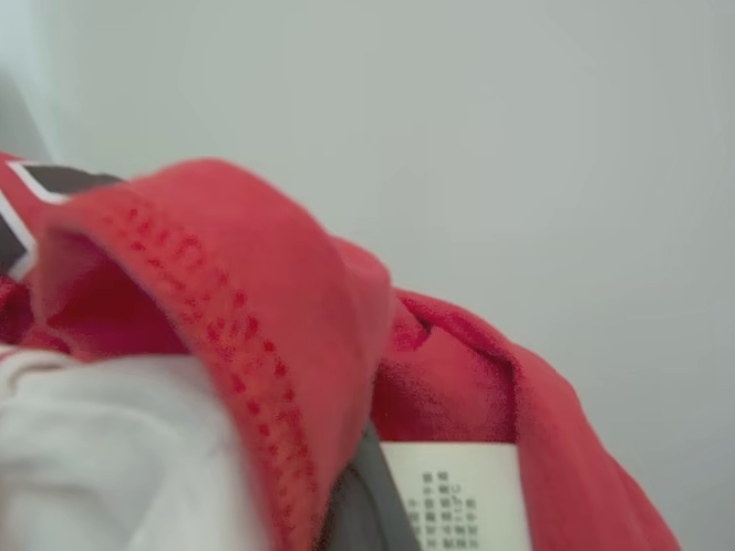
dist the spot at pixel x=125, y=157 to the spot at pixel x=432, y=12? I need it in millimeters.
511 millimeters

Who is nearer to the camera, the spot at pixel x=651, y=365 or the spot at pixel x=176, y=59?
The spot at pixel x=651, y=365

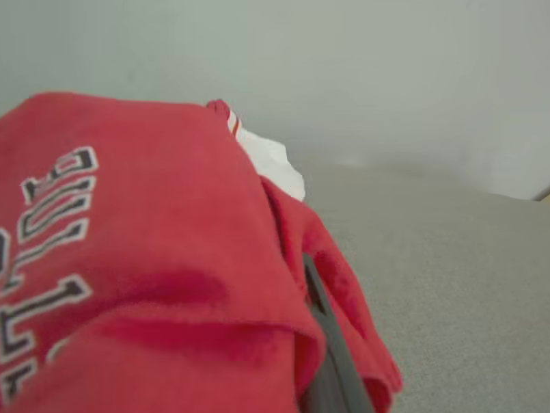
dist the spot at pixel x=447, y=44 to the spot at pixel x=225, y=94? I need it in millimeters.
329 millimeters

Who is nearer to the camera, the spot at pixel x=225, y=94 or the spot at pixel x=458, y=239?
The spot at pixel x=458, y=239

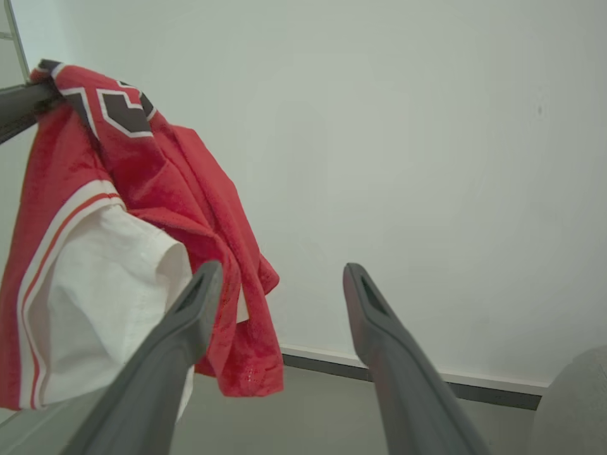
dist the spot at pixel x=446, y=308 to the spot at pixel x=423, y=391? I need it in millimeters.
659 millimeters

Who is nearer to the camera, the spot at pixel x=446, y=308 or the spot at pixel x=324, y=369?
The spot at pixel x=446, y=308

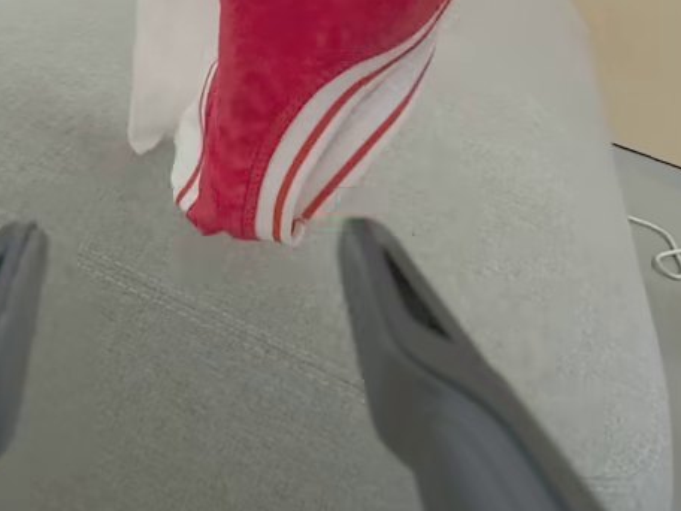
dist the spot at pixel x=429, y=166 to the spot at pixel x=489, y=153? I need it in millimeters.
64 millimeters

Who is nearer to the camera, the spot at pixel x=39, y=60 or the spot at pixel x=454, y=437?
The spot at pixel x=454, y=437

